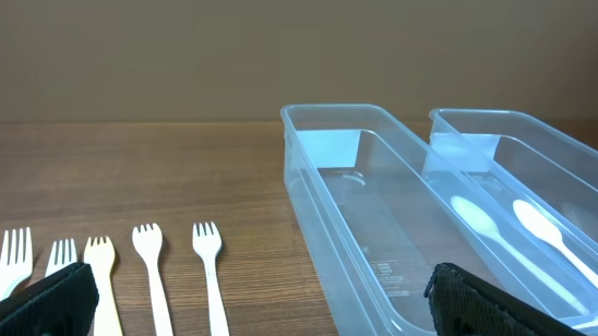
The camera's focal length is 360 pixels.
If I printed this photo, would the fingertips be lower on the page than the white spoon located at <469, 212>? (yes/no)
Yes.
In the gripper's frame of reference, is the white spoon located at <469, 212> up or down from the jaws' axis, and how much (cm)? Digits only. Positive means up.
-12.2
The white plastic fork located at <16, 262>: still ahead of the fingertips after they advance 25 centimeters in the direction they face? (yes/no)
No.
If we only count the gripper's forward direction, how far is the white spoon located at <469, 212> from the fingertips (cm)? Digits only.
20.4
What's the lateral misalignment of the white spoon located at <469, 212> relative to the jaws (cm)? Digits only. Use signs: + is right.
+19.3
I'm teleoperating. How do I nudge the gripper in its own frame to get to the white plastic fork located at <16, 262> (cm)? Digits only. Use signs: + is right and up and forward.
(-23.1, -16.1, +17.7)
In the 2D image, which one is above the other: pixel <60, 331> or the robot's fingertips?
The robot's fingertips.
